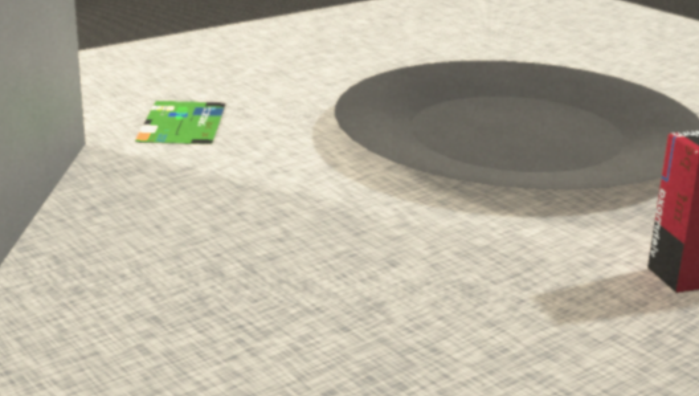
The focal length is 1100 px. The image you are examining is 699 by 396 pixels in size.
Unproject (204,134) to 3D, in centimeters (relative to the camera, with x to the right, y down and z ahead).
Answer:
(-10.3, -4.5, 78.0)

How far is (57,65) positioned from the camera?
2.253 ft

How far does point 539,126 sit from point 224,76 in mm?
265

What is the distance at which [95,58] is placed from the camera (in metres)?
0.936

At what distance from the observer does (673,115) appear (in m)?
0.803

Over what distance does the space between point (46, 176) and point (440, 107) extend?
1.002ft

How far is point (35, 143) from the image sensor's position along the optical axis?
648 mm

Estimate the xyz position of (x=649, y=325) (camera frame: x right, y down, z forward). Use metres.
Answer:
(0.152, 0.064, 0.557)

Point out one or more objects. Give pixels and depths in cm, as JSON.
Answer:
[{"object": "card", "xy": [182, 122], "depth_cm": 80.0}, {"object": "plate", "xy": [515, 123], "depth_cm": 80.7}]

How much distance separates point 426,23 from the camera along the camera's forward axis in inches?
42.05

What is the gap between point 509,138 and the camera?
78.0 centimetres

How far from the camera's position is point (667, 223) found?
0.588 metres

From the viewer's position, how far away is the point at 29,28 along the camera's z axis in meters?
0.630
